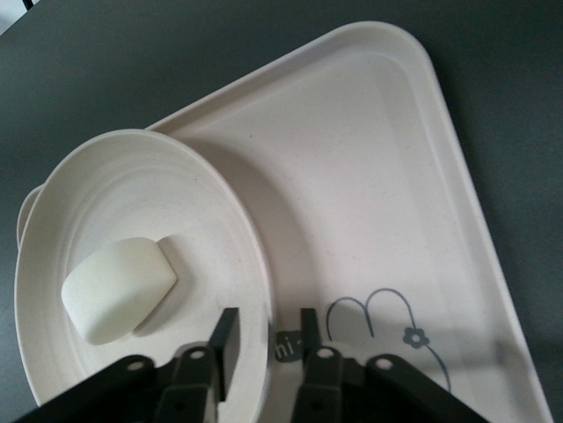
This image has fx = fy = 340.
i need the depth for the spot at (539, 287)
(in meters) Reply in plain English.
The spot at (539, 287) has a depth from the camera of 0.136 m.

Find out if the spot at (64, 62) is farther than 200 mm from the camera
yes

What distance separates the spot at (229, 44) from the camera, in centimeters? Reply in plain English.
In this image, the depth of the spot at (229, 44) is roughly 19.9 cm.

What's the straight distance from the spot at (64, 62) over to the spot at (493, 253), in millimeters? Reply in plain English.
Straight-line distance, the spot at (64, 62) to the spot at (493, 253): 311 mm.

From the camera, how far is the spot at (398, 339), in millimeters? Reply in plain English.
The spot at (398, 339) appears at a camera distance of 153 mm.

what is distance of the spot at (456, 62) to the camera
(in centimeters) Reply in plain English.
Along the camera's viewing axis, the spot at (456, 62) is 15.0 cm out.

